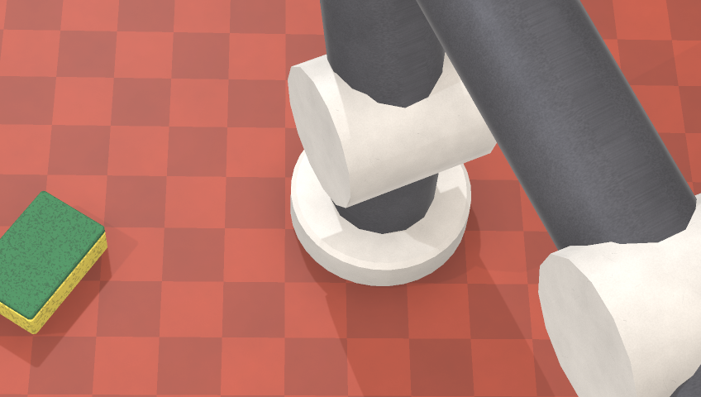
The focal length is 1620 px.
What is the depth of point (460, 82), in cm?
113.7
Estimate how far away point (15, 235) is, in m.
1.239
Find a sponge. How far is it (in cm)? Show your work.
Pixel: (45, 259)
Edge pixels: (6, 232), (74, 288)
Span in the image = sqrt((74 - 6)^2 + (288 - 232)^2) = 88 px
Real span ≈ 6.7 cm
Distance from the camera = focal length * real span / span in the image = 1620 * 6.7 / 88 = 123.3 cm
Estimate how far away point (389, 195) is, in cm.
120.2
